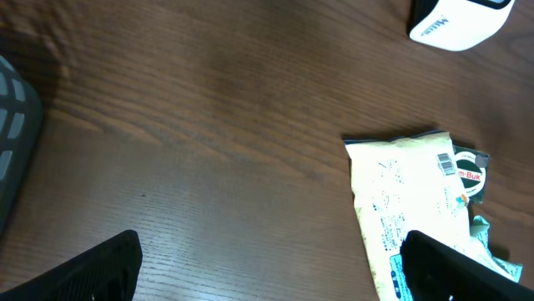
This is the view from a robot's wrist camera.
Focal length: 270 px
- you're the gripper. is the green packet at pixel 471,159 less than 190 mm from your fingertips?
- no
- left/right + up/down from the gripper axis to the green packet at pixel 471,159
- right: 251 mm and down: 83 mm
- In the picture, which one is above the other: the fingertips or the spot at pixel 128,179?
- the spot at pixel 128,179
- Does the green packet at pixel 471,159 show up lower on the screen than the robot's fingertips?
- no
